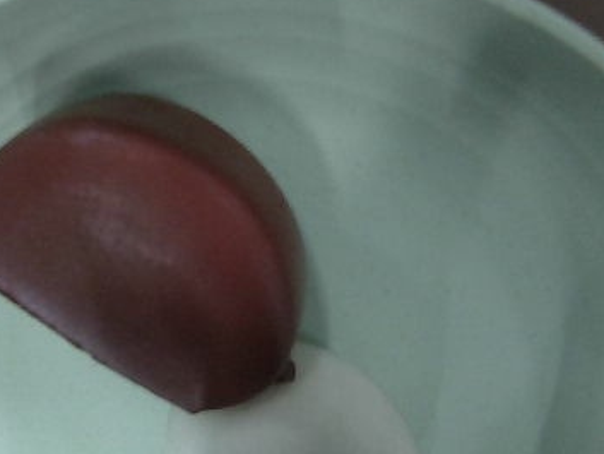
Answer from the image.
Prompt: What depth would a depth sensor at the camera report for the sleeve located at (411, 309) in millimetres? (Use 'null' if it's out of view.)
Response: null

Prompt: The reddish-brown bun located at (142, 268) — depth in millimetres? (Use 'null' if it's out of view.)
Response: 127 millimetres

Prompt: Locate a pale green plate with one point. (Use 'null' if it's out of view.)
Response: (512, 179)

